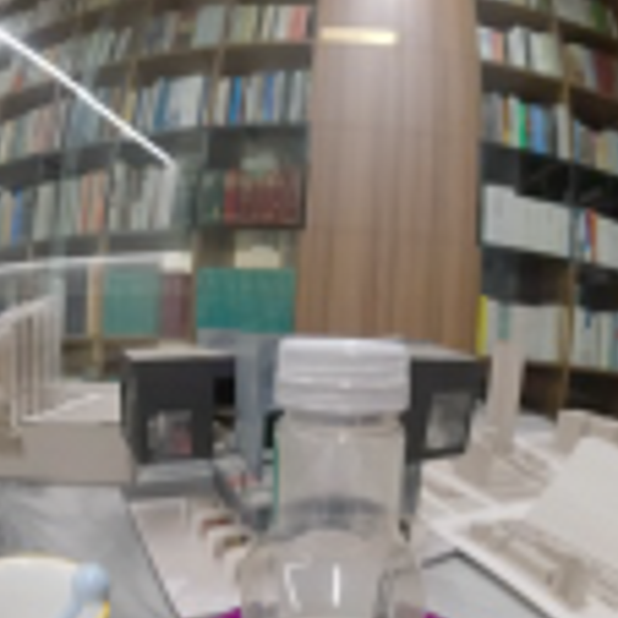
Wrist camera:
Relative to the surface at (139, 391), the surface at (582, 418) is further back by 39.5 cm.
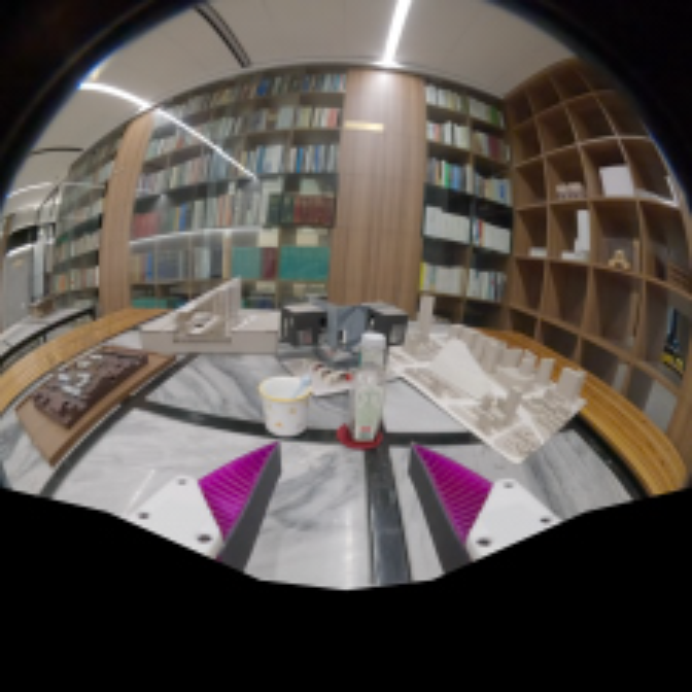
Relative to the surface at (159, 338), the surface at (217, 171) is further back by 112.1 cm.
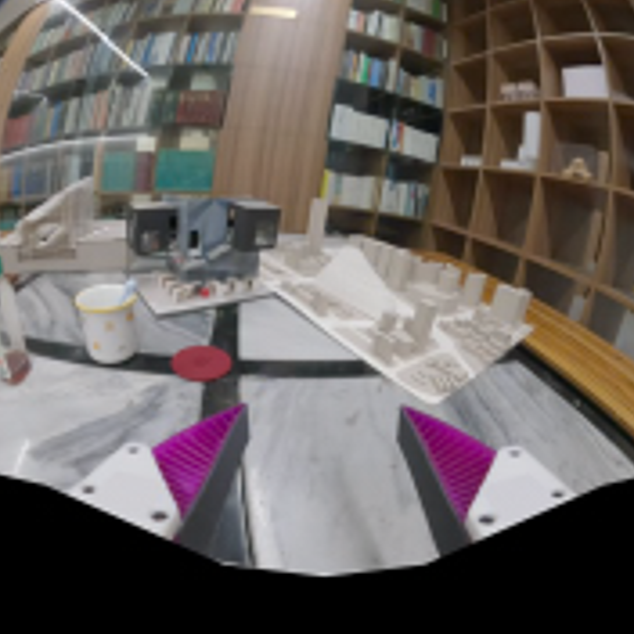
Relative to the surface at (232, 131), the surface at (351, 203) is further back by 40.5 cm.
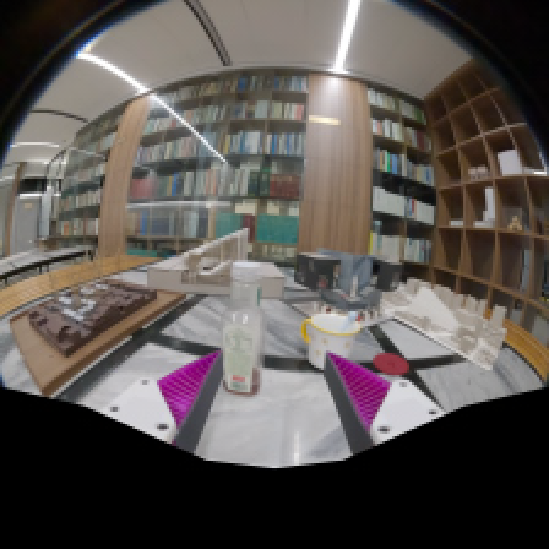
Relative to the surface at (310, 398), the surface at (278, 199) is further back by 185.8 cm.
